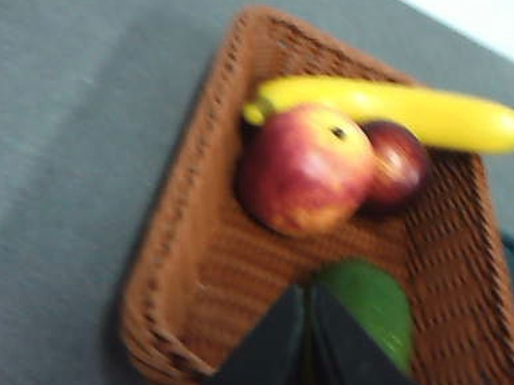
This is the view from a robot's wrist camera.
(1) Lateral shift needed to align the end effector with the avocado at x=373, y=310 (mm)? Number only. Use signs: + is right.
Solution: +28
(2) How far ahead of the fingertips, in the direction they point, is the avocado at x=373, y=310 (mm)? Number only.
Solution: 126
